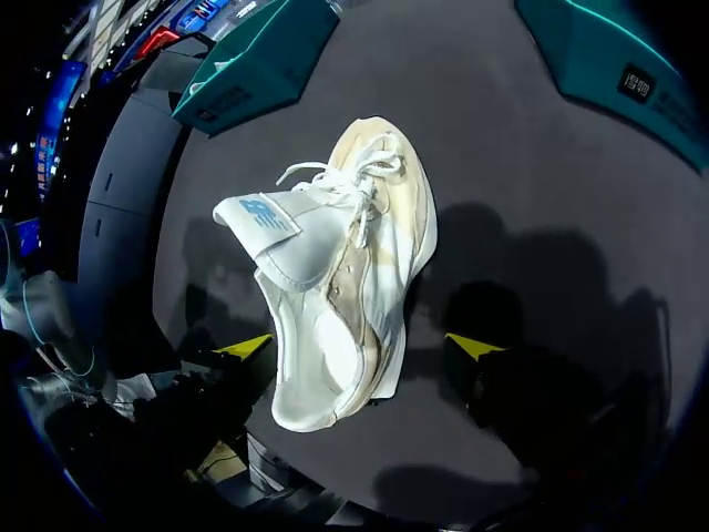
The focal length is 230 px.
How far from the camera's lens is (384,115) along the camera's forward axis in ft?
0.851

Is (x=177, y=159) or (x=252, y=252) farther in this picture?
(x=177, y=159)

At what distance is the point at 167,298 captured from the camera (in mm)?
516

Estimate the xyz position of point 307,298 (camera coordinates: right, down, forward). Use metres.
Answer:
(-0.044, 0.037, 0.195)

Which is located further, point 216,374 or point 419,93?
point 419,93

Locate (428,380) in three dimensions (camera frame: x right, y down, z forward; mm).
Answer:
(68, 125, 203)

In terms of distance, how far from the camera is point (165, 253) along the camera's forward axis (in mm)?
557

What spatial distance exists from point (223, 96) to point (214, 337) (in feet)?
1.539

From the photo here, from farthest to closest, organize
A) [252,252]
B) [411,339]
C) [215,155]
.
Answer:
[215,155] > [411,339] > [252,252]

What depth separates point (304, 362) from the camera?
0.568 feet

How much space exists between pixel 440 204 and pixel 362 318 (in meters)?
0.142

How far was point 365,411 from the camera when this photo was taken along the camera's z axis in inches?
8.93

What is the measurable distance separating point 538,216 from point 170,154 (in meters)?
2.721

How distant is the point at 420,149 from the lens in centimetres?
23.5

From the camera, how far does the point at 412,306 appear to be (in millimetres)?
222

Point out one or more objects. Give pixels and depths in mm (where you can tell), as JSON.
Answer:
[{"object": "tongue", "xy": [269, 216], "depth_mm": 110}, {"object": "laces", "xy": [351, 176]}]

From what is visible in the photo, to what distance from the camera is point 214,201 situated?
419mm

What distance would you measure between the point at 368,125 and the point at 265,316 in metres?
0.276
